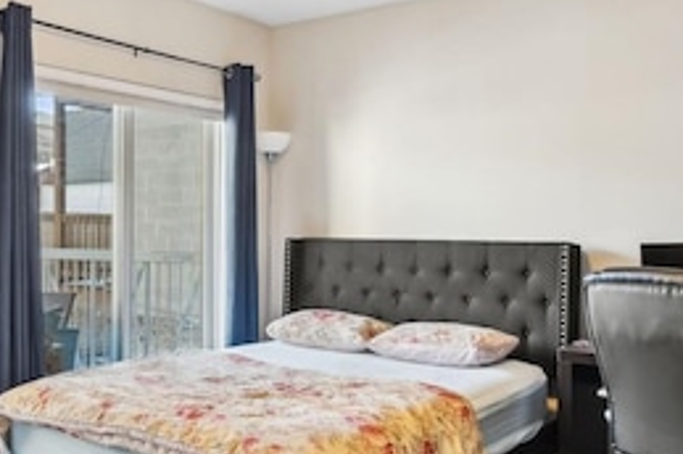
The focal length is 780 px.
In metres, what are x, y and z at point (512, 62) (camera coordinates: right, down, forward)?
(0.89, -0.88, 4.35)

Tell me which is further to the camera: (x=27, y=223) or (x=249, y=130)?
(x=249, y=130)

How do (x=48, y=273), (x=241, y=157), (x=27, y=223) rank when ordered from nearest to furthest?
1. (x=27, y=223)
2. (x=48, y=273)
3. (x=241, y=157)

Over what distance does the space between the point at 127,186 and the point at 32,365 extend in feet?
4.47

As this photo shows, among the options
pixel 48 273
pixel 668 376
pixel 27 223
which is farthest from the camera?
pixel 48 273

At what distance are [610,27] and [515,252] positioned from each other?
1.20 m

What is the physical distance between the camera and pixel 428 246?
4.48 metres

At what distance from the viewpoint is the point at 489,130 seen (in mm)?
4407

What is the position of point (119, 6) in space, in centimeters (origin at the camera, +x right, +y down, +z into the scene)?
(-120, -118, 411)

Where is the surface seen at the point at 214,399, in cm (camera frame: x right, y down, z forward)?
(-46, 61, 268)

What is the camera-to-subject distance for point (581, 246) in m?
4.13

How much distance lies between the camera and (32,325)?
342 cm

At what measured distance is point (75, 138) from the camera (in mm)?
4119

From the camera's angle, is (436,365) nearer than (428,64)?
Yes

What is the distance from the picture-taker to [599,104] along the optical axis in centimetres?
411

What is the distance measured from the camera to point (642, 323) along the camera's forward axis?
2.67 metres

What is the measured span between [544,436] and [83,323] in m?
2.50

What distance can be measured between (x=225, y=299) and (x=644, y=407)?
8.77 ft

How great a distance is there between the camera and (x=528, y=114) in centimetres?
430

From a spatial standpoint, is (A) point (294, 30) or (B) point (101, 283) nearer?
(B) point (101, 283)

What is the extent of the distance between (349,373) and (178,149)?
2.06 meters

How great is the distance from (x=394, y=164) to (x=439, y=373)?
155 centimetres

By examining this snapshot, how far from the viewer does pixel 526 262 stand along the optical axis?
4.16 metres
